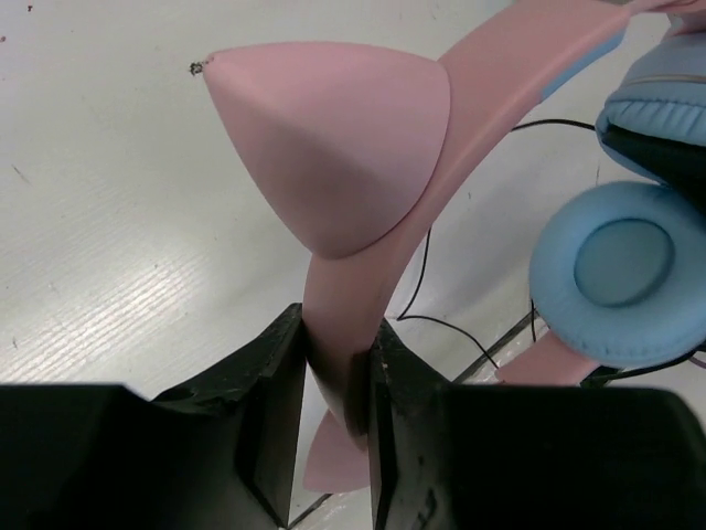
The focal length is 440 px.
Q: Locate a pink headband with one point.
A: (345, 331)
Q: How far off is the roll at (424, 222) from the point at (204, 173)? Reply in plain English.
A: This photo doesn't show any roll.
